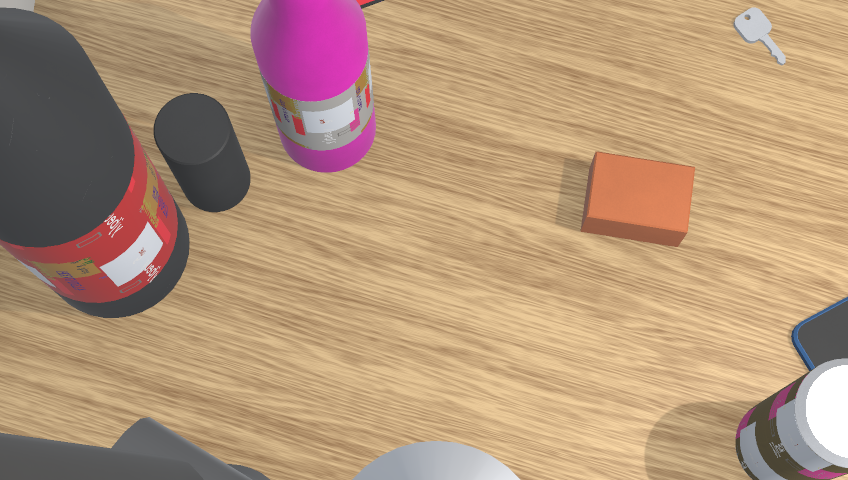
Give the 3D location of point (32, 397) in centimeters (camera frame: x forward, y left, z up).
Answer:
(76.1, 22.8, -9.2)

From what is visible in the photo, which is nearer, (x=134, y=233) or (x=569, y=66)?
(x=134, y=233)

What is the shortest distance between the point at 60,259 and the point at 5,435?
0.305 metres

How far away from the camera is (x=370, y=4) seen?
0.829 meters

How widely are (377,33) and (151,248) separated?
21.5 cm

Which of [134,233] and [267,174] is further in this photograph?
[267,174]

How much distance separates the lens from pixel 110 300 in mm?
734

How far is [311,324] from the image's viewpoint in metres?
0.772

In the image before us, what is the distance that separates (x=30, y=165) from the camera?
544 mm

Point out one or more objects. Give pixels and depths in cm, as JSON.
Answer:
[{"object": "block", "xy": [638, 199], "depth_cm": 75.9}]

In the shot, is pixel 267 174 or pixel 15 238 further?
pixel 267 174

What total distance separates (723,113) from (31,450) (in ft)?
1.839

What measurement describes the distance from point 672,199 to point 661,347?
0.087 metres

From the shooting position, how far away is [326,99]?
0.688m

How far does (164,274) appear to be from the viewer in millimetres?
749

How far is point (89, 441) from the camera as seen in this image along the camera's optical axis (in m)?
0.753

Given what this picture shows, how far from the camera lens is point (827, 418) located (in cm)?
62.3

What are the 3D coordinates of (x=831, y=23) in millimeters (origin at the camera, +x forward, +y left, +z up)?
(826, -258, 137)
